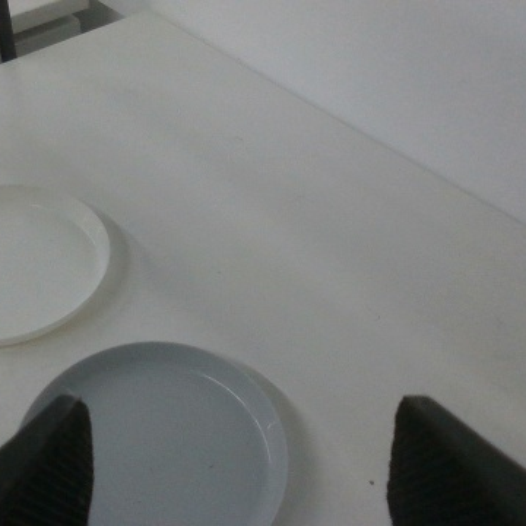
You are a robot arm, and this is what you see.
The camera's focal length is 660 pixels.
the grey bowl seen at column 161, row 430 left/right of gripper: Left
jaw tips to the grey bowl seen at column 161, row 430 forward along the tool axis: 12.4 inches
